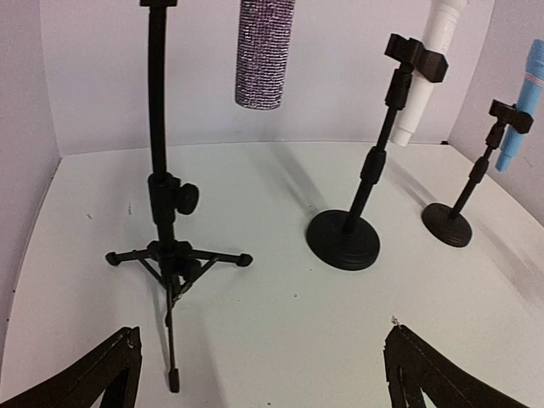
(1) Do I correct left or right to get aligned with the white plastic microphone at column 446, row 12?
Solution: Right
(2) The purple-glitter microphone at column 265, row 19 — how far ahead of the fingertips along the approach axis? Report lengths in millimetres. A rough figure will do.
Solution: About 141 mm
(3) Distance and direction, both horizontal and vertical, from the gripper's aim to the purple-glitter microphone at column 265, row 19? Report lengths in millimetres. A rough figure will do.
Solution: Right 1 mm, then up 124 mm
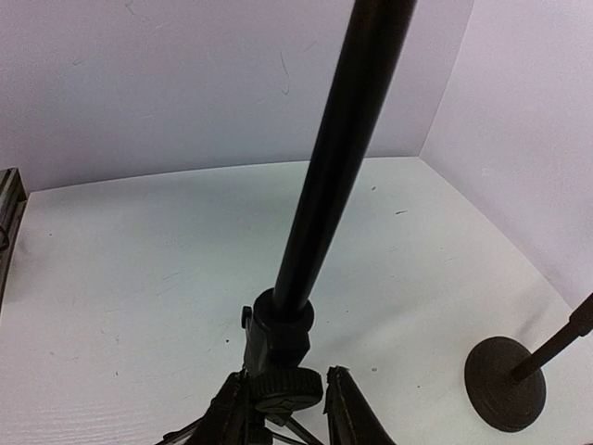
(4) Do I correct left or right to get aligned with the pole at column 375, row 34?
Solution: Right
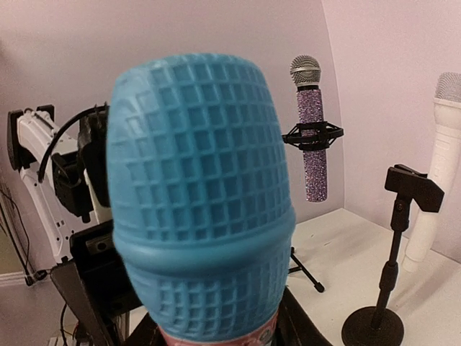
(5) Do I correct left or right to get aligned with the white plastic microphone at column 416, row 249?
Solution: Right
